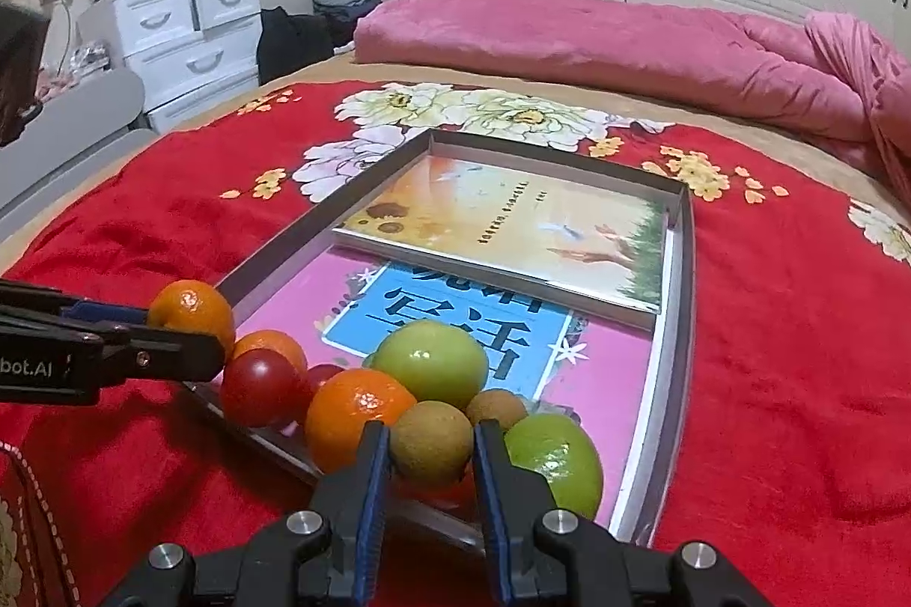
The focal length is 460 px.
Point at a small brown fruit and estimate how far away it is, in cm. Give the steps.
Location: (432, 442)
Edge pixels: (431, 400), (431, 488)
Size in the image = 488 - 400 = 88 px
True size ≈ 2.3 cm
Distance = focal length * true size / size in the image = 460 * 2.3 / 88 = 12.0 cm
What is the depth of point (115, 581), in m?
0.135
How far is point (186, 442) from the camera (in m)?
0.188
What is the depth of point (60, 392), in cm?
8.6
